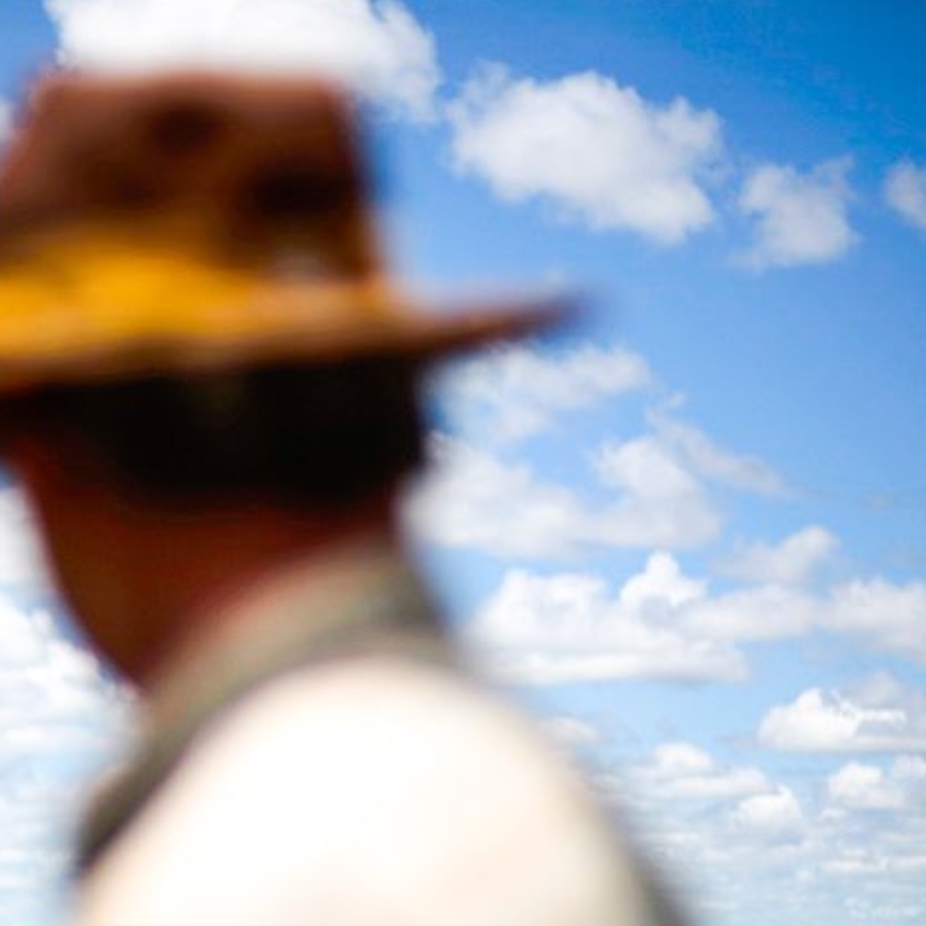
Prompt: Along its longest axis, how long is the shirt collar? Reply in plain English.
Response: 0.6 feet end to end.

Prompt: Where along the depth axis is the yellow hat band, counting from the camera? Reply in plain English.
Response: Around 4.3 feet.

